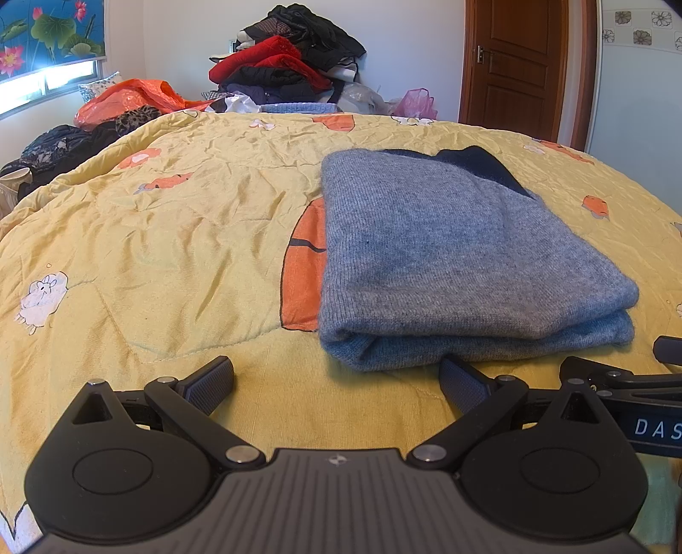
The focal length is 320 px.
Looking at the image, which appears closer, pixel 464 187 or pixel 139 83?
pixel 464 187

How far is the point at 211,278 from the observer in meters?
0.201

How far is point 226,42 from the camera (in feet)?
6.125

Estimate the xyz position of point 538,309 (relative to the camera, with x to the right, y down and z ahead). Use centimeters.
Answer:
(11.0, 1.4, 14.8)

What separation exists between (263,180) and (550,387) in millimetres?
332

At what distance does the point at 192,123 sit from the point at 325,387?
73.4cm

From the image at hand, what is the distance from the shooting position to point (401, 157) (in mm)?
272

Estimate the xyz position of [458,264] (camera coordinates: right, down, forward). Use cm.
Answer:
(7.2, -1.2, 18.0)

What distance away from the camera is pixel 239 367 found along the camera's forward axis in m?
0.149

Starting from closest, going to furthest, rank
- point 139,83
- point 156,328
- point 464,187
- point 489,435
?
point 489,435, point 156,328, point 464,187, point 139,83

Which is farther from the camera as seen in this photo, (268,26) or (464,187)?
(268,26)

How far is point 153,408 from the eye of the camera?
81 millimetres

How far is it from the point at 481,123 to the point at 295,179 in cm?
232.9

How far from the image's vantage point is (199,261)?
0.215 m

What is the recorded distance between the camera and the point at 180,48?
1879mm

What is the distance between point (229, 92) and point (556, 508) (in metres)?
1.912

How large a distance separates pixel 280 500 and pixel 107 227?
0.314 meters

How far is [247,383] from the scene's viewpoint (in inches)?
5.61

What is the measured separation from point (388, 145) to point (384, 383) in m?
0.435

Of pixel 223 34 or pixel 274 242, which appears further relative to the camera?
pixel 223 34

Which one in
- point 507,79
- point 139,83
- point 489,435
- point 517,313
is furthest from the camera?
point 507,79

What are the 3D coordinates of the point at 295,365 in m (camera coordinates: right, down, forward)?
(-0.020, 0.040, 0.151)

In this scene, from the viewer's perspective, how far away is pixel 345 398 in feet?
0.449
